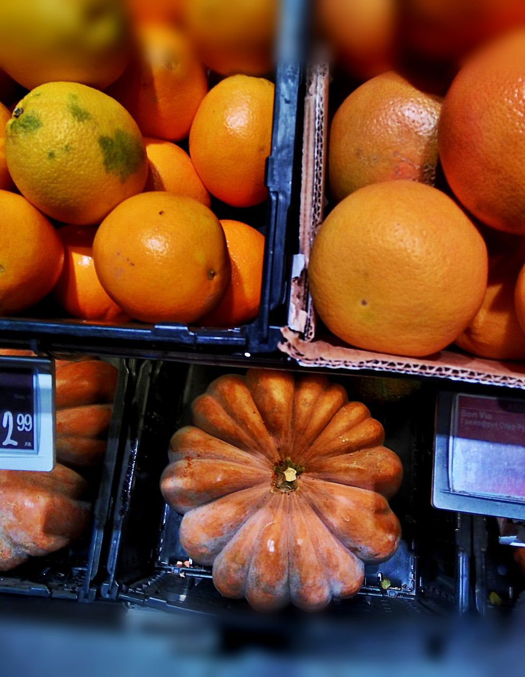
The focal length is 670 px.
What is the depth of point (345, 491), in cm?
50.8
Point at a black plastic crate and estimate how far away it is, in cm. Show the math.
Pixel: (193, 584)
Endpoints: (117, 495), (452, 536)
Span in the image = √((452 − 117)² + (536 − 495)²) = 337 px
True span ≈ 29.5 cm
Distance from the camera = focal length × true span / span in the image = 670 × 29.5 / 337 = 58.6 cm
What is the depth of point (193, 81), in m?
0.494
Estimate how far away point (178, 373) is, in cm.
63.3
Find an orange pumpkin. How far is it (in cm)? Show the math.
Pixel: (282, 488)
Endpoints: (213, 383), (353, 594)
Span in the image = √((353 − 213)² + (594 − 383)²) = 253 px
True span ≈ 19.5 cm
Distance from the camera = focal length × true span / span in the image = 670 × 19.5 / 253 = 51.6 cm
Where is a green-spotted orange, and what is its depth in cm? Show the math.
Pixel: (74, 152)
Endpoints: (20, 101), (125, 199)
Span in the image = √((125 − 20)² + (199 − 101)²) = 144 px
True span ≈ 9.0 cm
Distance from the camera = focal length × true span / span in the image = 670 × 9.0 / 144 = 41.9 cm
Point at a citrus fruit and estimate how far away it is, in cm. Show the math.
Pixel: (398, 268)
Endpoints: (310, 259), (486, 278)
Span in the image = √((486 − 310)² + (278 − 259)²) = 177 px
True span ≈ 10.4 cm
Distance from the camera = focal length × true span / span in the image = 670 × 10.4 / 177 = 39.4 cm
